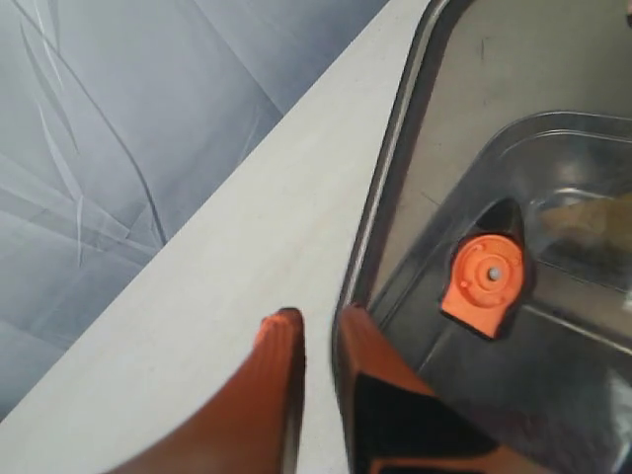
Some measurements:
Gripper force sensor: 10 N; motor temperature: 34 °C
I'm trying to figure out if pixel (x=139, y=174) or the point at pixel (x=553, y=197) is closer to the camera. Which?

The point at pixel (x=553, y=197).

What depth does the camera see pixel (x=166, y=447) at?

Around 64 mm.

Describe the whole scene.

A pale tabletop runs diagonally across the photo, with wrinkled grey material beyond it at the upper left. On the right is a dark, shiny tray or container with a rounded rim, holding an orange piece with a round raised part and a blurry yellowish item. Blurred orange and dark gripper fingers reach in from the bottom.

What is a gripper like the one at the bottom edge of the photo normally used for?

It is normally used for grasping, holding and moving objects.

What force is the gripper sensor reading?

The gripper force sensor is reading 10 N.

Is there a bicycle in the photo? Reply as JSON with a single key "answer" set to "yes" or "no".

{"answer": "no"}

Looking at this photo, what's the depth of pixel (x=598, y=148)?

Around 279 mm.

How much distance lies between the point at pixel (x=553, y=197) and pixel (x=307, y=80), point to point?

Around 416 mm.

